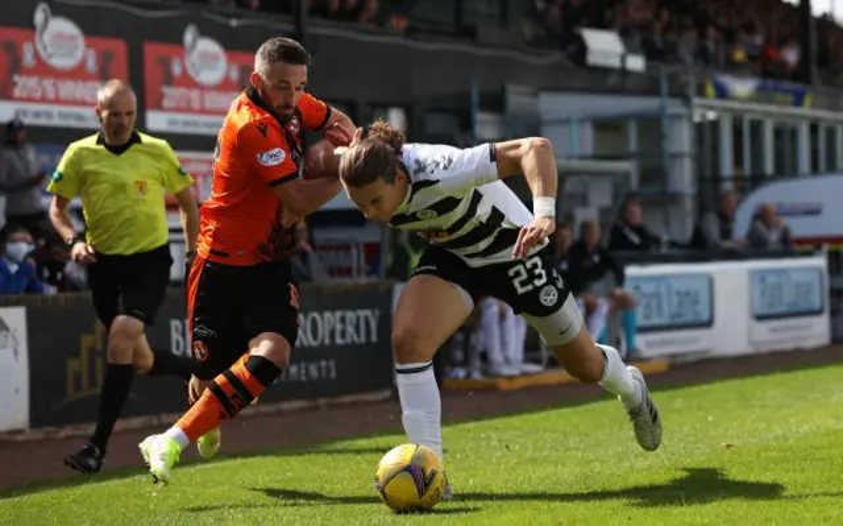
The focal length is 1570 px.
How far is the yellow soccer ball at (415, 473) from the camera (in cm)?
689.8
